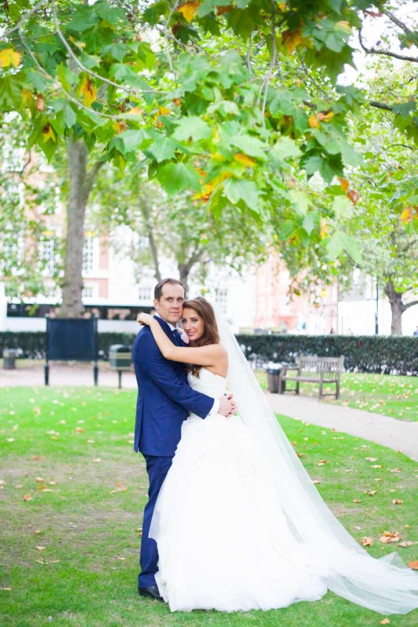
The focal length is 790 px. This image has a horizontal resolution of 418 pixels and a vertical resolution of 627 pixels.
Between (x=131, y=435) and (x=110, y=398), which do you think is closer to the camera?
(x=131, y=435)

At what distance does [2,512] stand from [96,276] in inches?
2214

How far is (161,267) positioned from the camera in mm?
51656

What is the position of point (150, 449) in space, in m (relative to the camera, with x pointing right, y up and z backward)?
(-0.43, -1.00, -5.77)

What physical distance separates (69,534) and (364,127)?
748cm

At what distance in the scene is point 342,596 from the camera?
18.4ft

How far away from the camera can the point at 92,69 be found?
6746 millimetres

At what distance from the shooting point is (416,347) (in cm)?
2639

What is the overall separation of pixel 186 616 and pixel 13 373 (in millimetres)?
23977

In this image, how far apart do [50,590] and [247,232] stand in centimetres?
2358

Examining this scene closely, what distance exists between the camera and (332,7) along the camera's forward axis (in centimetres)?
473

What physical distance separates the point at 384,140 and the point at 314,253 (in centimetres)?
1378

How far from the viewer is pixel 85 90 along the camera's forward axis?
5980 millimetres

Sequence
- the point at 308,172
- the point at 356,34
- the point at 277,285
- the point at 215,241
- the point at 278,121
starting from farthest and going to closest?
the point at 277,285
the point at 215,241
the point at 356,34
the point at 278,121
the point at 308,172

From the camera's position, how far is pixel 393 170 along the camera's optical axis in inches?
414

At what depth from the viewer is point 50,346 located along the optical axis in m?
21.3

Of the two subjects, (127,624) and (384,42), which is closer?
(127,624)

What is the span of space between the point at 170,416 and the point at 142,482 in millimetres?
4649

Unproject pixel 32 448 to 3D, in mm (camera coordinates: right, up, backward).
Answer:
(-2819, -2151, -12562)

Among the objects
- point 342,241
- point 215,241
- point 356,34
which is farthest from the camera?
point 215,241

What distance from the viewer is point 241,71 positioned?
445cm

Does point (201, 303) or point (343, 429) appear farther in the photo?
point (343, 429)

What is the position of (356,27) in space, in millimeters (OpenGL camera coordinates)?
(988, 1906, -5246)
